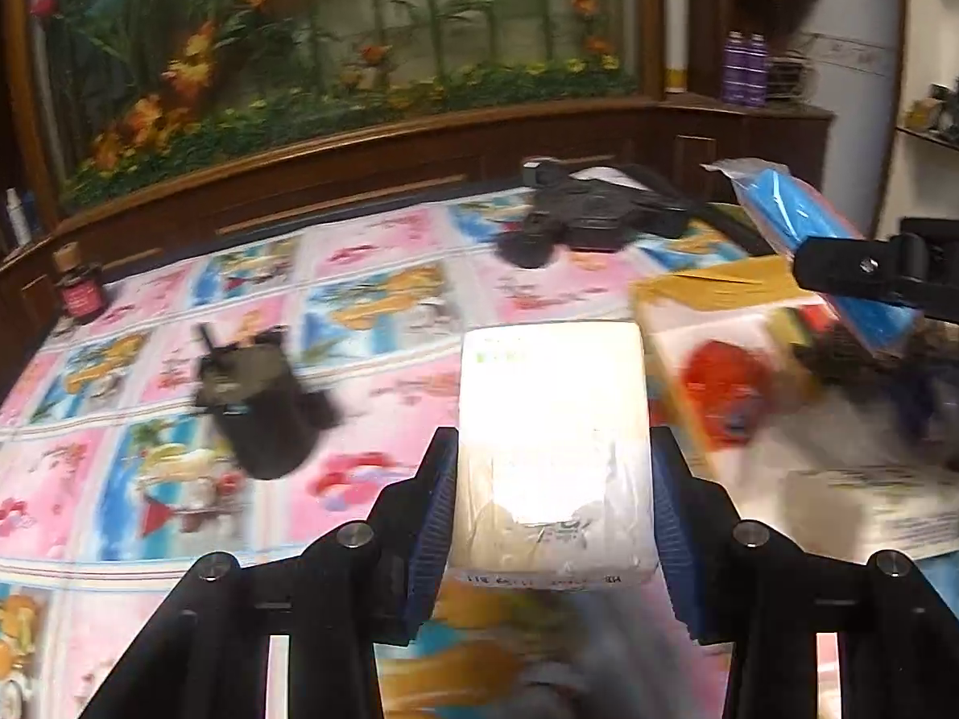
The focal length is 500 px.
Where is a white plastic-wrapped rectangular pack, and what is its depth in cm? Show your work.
Position in the image: (553, 427)
Edges: (459, 455), (650, 455)
Apparent size = 650 - 459 = 191 px
True size ≈ 4.2 cm
Depth = focal length × true size / apparent size = 500 × 4.2 / 191 = 11.0 cm
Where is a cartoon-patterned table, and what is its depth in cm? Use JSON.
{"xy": [175, 492], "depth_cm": 21.4}
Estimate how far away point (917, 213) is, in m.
1.053
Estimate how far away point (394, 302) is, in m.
0.383
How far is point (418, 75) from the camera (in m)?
1.138
